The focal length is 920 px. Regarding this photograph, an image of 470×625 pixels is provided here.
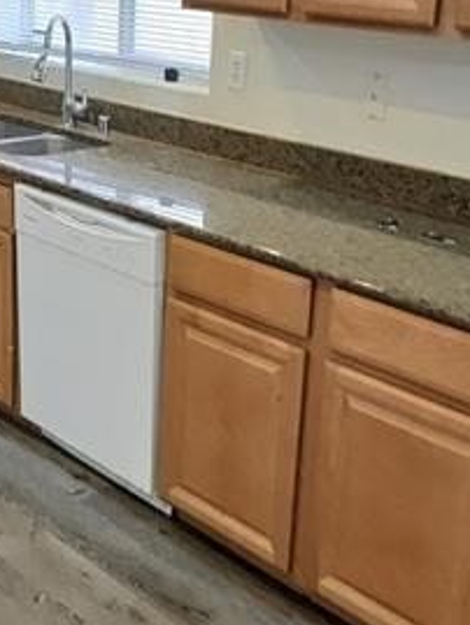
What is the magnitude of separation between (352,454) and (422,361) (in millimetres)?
306

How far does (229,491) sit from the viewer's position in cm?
235

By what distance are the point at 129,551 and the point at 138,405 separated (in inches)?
14.6

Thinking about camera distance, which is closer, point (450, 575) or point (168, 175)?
point (450, 575)

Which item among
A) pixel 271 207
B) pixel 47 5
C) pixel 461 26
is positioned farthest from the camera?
pixel 47 5

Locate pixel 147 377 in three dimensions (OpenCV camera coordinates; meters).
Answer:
(-0.23, 0.16, 2.44)

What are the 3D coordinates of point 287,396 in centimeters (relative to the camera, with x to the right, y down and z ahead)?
(12, 18, 213)

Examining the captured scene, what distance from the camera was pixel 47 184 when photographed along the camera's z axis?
8.32ft

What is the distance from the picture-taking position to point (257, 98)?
2.70 m

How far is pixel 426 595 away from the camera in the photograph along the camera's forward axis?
200 cm

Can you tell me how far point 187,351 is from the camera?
7.62ft

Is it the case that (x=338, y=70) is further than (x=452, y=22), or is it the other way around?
(x=338, y=70)

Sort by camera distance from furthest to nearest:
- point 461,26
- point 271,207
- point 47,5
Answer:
1. point 47,5
2. point 271,207
3. point 461,26

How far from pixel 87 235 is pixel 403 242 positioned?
0.84 metres

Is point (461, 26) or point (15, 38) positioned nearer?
point (461, 26)

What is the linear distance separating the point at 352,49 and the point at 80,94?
118 centimetres

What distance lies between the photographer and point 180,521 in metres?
2.60

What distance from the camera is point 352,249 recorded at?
6.81 feet

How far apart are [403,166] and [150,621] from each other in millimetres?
1277

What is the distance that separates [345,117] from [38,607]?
4.80ft

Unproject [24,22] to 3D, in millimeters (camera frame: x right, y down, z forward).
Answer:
(-820, -1128, 3461)

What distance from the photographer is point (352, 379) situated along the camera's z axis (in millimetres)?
1987

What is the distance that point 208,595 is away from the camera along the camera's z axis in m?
2.35
